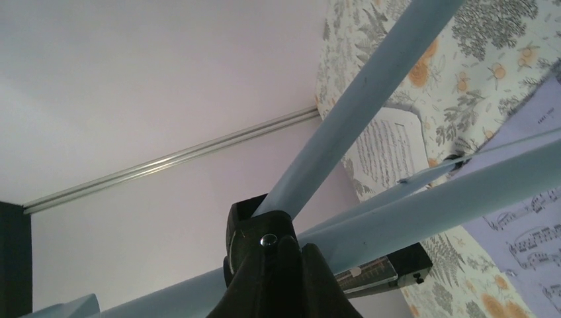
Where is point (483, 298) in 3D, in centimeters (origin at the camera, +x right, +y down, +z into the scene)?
(28.6, 19.4, 39.8)

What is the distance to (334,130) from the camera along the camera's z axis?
0.314 feet

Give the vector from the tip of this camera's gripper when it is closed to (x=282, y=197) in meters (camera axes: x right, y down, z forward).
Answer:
(-0.002, -0.021, 0.005)

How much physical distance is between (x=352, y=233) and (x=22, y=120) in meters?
0.710

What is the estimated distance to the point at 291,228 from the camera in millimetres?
100

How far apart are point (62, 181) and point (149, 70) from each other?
0.498 m

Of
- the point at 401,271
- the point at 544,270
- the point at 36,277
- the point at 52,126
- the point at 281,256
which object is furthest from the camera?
the point at 36,277

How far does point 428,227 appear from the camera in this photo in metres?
0.118

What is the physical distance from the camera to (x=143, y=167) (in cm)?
87.6

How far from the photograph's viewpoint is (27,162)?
67.8 centimetres

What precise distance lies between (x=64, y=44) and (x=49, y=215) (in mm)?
633

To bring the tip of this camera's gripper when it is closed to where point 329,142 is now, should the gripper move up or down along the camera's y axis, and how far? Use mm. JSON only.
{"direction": "up", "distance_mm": 40}

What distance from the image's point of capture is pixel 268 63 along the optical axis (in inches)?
26.34

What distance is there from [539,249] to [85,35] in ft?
2.176

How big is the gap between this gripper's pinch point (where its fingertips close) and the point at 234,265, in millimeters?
18

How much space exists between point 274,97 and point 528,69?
62.2 cm

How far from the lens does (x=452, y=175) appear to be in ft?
1.204

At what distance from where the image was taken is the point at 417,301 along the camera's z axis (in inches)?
25.01

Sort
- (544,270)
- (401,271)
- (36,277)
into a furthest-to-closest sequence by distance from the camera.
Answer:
(36,277) → (401,271) → (544,270)

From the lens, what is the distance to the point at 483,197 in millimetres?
119

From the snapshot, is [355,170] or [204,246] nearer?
[355,170]

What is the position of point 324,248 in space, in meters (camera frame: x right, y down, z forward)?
(0.017, 0.034, 0.111)

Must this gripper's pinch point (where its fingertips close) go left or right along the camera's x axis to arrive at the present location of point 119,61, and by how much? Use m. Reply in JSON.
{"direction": "left", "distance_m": 0.300}

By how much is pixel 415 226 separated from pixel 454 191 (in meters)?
0.024

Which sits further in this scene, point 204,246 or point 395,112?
point 204,246

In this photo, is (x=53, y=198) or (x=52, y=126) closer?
(x=52, y=126)

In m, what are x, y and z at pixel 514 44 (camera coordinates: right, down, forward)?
(0.199, -0.100, 0.241)
